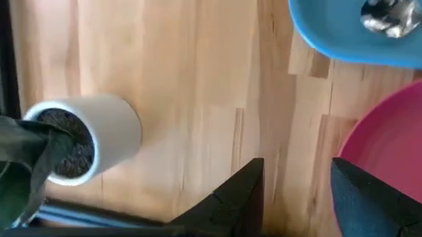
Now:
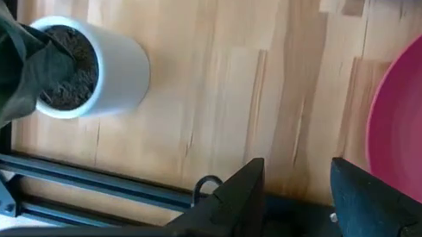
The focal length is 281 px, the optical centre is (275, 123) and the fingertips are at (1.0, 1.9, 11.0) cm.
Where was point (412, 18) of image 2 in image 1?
[372, 79]
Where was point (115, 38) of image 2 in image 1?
[106, 103]
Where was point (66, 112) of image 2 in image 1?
[72, 180]
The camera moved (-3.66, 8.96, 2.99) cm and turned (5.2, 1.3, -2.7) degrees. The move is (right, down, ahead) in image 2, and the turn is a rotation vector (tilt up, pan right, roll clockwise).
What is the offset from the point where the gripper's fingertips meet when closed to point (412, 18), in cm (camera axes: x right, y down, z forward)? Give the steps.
Match in image 1: (372, 79)
Lens distortion: small
Corrected for the turn = (372, 79) rotated by (-5.2, -1.3, 2.7) degrees = (365, 109)
Parallax in y = 109 - 18 = 91 px
Pixels from centre = 109 - 123 = -14 px
Depth = (focal length * move down - pixels from centre * move ahead) / parallax = (281 * 8.96 - (-14) * 2.99) / 91 = (2517.76 - (-41.86)) / 91 = 2559.62 / 91 = 28.1 cm
Right of the camera ≈ 13.9 cm
Down from the camera ≈ -10.6 cm
Offset = (right, down, depth) - fingertips = (13.9, -10.6, 28.1) - (1.0, 1.9, 11.0) = (12.9, -12.5, 17.1) cm
Would the fingertips close on that exact spot? no
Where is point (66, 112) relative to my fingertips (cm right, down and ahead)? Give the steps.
Match in image 1: (72, 180)
Lens distortion: small
Corrected for the turn = (72, 180) rotated by (-5.2, -1.3, 2.7) degrees = (54, 198)
Parallax in y = 198 - 112 = 86 px
Pixels from centre = 198 - 123 = 75 px
Depth = (focal length * move down - pixels from centre * move ahead) / parallax = (281 * 8.96 - 75 * 2.99) / 86 = (2517.76 - 224.25) / 86 = 2293.51 / 86 = 26.7 cm
Right of the camera ≈ -20.1 cm
Down from the camera ≈ -1.0 cm
Offset = (right, down, depth) - fingertips = (-20.1, -1.0, 26.7) - (1.0, 1.9, 11.0) = (-21.1, -2.9, 15.7) cm
Would the fingertips close on that exact spot? no
